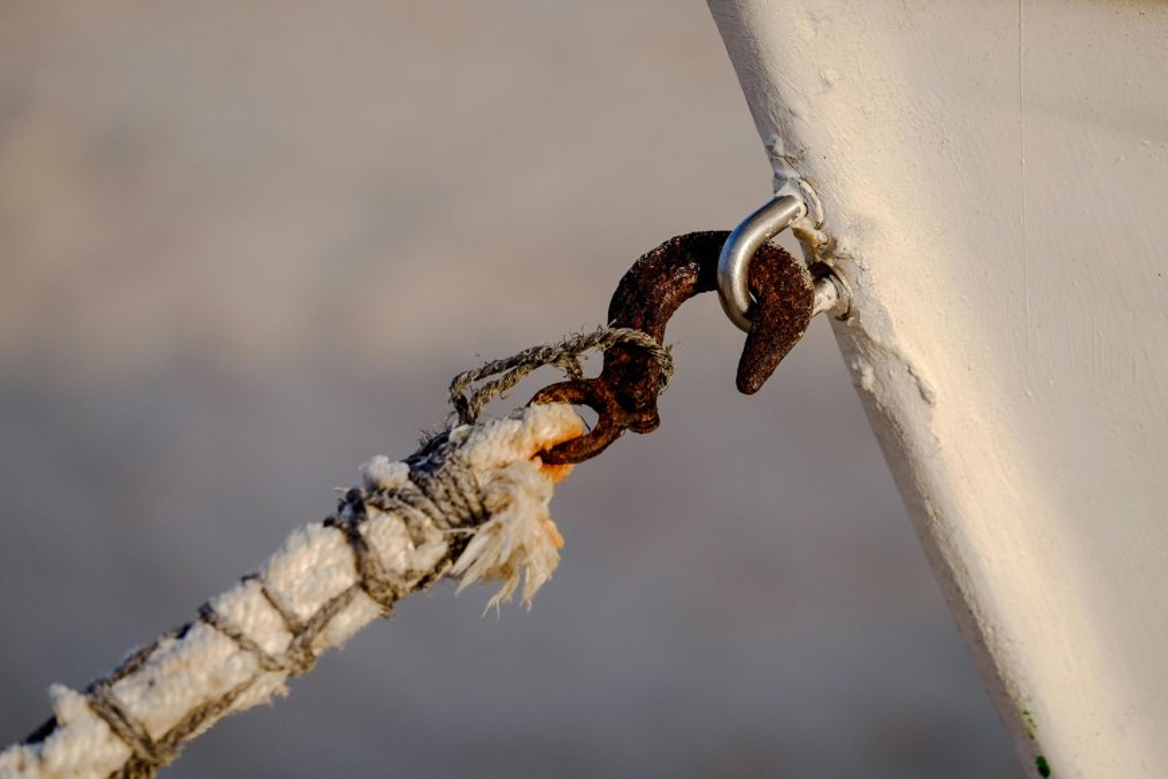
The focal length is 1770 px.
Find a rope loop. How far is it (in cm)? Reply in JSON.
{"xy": [541, 359], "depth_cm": 53.4}
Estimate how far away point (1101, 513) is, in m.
0.61
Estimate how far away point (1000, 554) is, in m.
0.60
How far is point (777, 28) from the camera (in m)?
0.56
